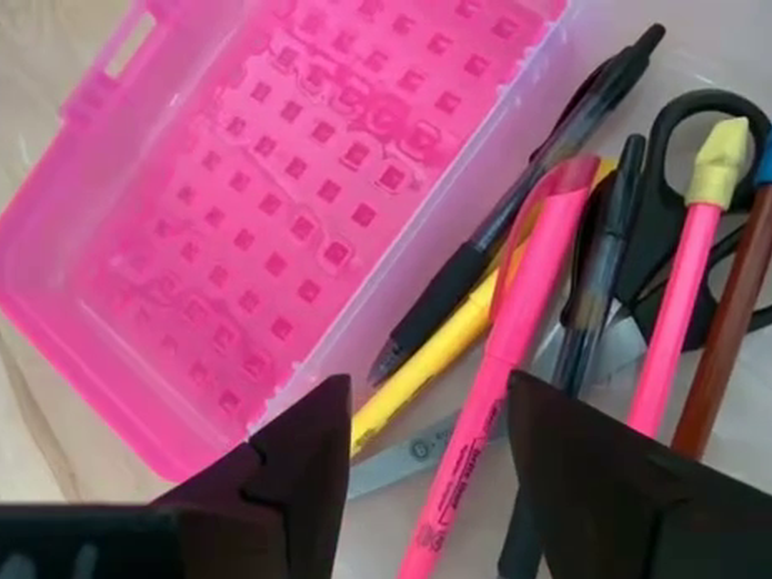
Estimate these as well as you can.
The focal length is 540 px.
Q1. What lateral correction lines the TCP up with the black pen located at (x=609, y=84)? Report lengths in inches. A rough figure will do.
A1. I'd say 2 in to the right.

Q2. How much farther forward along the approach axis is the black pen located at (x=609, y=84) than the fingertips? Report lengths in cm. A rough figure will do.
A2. 8 cm in the pointing direction.

